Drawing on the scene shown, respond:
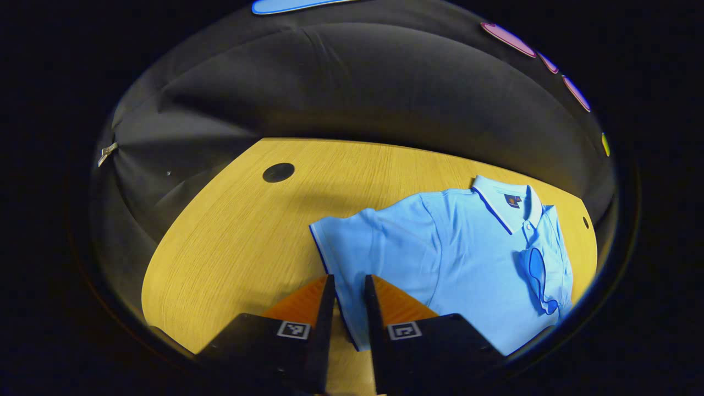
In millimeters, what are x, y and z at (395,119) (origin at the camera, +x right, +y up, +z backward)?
(73, 152, -257)

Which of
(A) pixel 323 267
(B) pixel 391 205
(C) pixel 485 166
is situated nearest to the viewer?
(A) pixel 323 267

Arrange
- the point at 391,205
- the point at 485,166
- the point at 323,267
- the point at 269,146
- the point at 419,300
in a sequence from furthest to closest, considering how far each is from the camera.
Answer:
the point at 269,146 → the point at 485,166 → the point at 391,205 → the point at 323,267 → the point at 419,300

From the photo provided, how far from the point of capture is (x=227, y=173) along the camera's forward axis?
0.281 metres

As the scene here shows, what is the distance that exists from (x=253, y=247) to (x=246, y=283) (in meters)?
0.049

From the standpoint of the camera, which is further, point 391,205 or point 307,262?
point 391,205

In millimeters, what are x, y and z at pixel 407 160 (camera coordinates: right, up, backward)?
(99, 79, -293)

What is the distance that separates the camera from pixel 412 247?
171 millimetres

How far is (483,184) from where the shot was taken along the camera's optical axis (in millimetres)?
231

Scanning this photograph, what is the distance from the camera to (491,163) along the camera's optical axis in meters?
0.278

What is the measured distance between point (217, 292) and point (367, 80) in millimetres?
353

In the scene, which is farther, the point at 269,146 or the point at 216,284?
the point at 269,146

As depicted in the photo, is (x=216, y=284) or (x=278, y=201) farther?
(x=278, y=201)

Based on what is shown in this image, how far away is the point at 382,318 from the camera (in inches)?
3.10

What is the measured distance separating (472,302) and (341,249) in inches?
6.09

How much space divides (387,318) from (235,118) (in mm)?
440

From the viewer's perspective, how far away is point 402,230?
18.9 cm

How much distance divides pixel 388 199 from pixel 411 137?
15.7 cm

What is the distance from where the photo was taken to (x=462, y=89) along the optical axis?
0.161 metres

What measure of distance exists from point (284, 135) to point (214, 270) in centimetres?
32.7

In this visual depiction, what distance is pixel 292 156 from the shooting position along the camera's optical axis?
0.310 meters

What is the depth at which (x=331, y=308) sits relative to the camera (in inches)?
3.95

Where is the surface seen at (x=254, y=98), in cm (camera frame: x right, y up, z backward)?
(-17.8, 21.3, -23.4)
